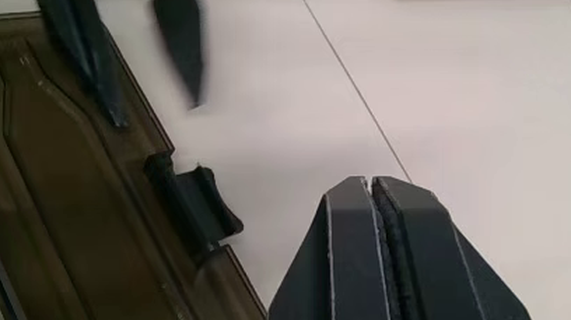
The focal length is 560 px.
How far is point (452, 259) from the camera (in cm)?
7.0
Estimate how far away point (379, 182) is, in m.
0.087
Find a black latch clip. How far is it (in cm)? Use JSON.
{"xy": [198, 204], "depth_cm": 22.9}
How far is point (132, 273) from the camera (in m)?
0.206
